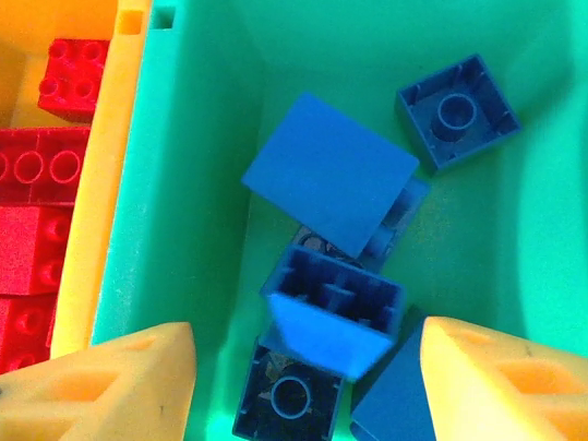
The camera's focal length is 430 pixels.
Query: To approach the small blue brick at pixel column 456, row 114 from its side facing away from the gripper, should you come in from the left or right, in the camera's view?
Result: Right.
Query: On which side of the small blue brick at pixel column 456, row 114, left or right as the camera sees it, should a brace go so it doesn't tip when the gripper pushes it sideways?
Result: Right.
Query: Looking at this photo's reflection in a mirror, which side of the picture is the green bin at pixel column 526, row 243 on, left or right?
Result: Left.
